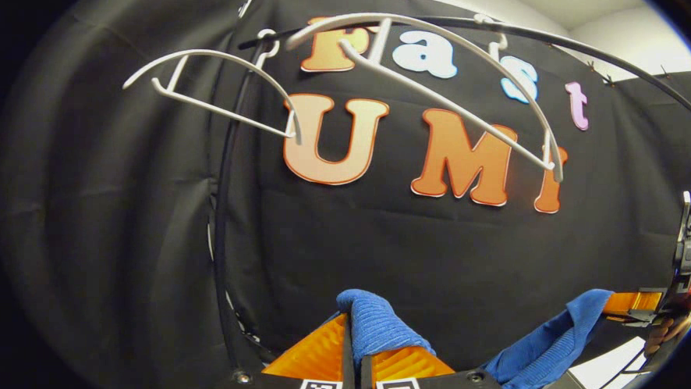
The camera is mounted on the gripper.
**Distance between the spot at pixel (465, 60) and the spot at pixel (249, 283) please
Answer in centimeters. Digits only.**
132.1

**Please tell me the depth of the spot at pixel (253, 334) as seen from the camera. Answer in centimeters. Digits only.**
96.7

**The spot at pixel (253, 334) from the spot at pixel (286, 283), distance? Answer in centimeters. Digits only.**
45.6

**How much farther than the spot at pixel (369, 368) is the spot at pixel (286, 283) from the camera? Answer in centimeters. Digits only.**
79.1

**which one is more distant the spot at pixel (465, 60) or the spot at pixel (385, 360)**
spot at pixel (465, 60)

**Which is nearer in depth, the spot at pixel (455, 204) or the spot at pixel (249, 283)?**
spot at pixel (455, 204)

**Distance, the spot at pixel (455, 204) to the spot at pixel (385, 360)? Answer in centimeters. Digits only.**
76.4

